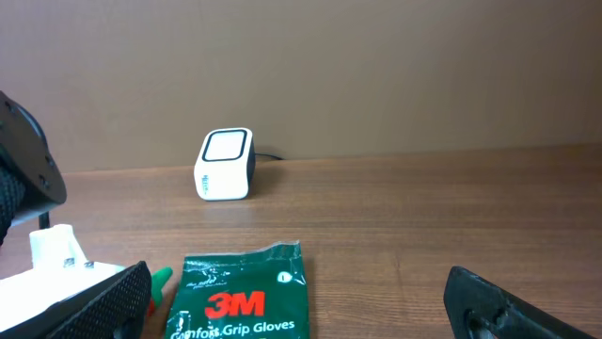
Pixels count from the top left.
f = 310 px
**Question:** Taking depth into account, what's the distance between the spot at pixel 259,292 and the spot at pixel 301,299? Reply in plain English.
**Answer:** In the real scene, the spot at pixel 259,292 and the spot at pixel 301,299 are separated by 4.4cm, point to point.

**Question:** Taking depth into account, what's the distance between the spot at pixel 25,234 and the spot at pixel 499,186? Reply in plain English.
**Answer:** In the real scene, the spot at pixel 25,234 and the spot at pixel 499,186 are separated by 74.8cm, point to point.

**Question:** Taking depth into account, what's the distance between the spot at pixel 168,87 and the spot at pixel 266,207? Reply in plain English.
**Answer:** In the real scene, the spot at pixel 168,87 and the spot at pixel 266,207 are separated by 32.4cm, point to point.

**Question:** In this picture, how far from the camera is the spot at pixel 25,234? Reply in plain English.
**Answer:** The camera sees the spot at pixel 25,234 at a depth of 47.8cm.

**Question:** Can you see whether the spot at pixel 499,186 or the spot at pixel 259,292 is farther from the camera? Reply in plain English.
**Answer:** Between the spot at pixel 259,292 and the spot at pixel 499,186, the one that lies farther from the camera is the spot at pixel 499,186.

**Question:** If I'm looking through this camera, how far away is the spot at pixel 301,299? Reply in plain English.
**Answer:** The depth of the spot at pixel 301,299 is 30.1cm.

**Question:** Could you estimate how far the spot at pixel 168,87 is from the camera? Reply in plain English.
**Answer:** The distance from the camera to the spot at pixel 168,87 comes out to 60.0cm.

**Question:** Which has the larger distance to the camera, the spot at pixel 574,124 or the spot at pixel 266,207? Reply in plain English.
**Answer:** Checking the spot at pixel 574,124 against the spot at pixel 266,207, the farther from the camera turns out to be the spot at pixel 574,124.

